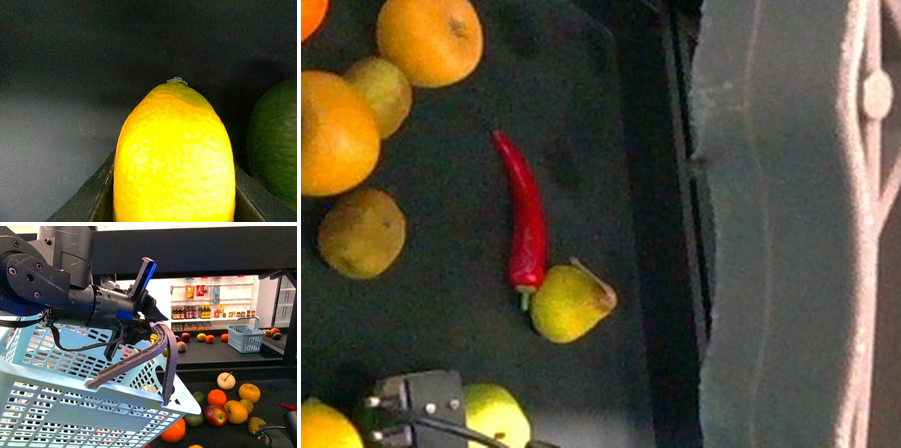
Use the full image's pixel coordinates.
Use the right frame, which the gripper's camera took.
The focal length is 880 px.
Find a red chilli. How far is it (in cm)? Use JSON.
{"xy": [519, 211], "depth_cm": 79.1}
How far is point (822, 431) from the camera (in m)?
0.06
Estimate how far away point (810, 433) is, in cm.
6.1
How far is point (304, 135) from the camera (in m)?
0.54
